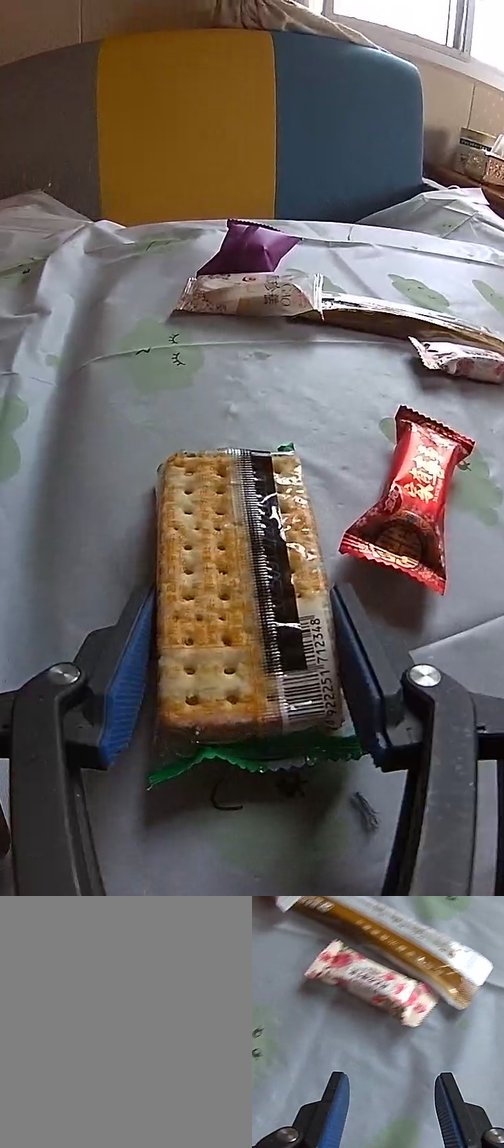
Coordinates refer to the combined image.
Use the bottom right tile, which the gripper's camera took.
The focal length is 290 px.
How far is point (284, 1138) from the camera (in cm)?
7.0
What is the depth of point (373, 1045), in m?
0.17
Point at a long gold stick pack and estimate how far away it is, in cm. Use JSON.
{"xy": [393, 932], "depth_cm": 19.8}
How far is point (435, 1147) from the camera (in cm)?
14.6
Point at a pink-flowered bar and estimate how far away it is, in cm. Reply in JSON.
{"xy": [372, 982], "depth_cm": 17.7}
